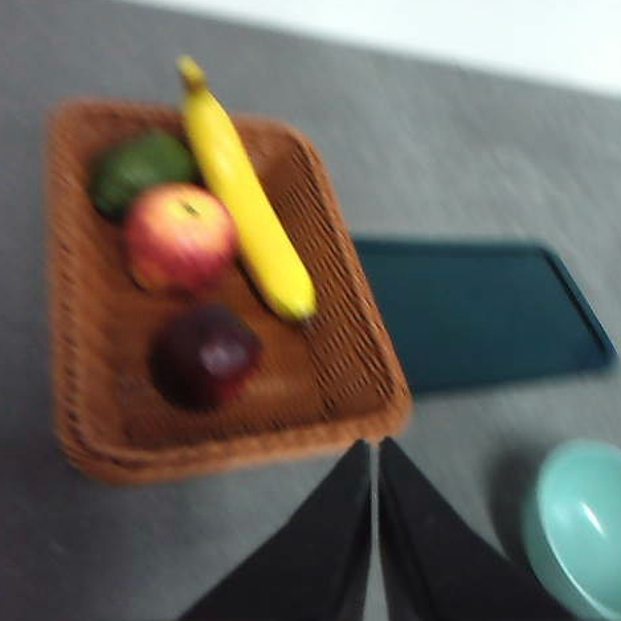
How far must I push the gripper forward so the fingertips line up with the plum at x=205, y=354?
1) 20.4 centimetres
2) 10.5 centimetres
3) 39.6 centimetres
1
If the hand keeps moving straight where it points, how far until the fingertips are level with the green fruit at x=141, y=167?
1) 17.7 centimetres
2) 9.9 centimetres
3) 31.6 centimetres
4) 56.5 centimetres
3
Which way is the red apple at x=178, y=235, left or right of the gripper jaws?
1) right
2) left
2
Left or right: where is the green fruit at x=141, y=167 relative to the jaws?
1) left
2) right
1
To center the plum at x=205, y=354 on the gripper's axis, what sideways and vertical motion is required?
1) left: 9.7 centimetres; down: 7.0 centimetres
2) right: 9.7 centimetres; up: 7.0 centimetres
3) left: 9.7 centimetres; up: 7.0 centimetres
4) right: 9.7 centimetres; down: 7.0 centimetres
1
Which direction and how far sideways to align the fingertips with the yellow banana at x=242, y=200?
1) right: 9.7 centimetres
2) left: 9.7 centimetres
2
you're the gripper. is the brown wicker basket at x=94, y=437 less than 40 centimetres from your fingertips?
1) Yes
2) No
1
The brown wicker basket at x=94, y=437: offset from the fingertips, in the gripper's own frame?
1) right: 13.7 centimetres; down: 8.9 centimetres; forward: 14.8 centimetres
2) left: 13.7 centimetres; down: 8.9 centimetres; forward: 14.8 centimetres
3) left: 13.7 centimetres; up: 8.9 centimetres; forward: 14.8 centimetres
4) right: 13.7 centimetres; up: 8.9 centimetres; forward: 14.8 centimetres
2
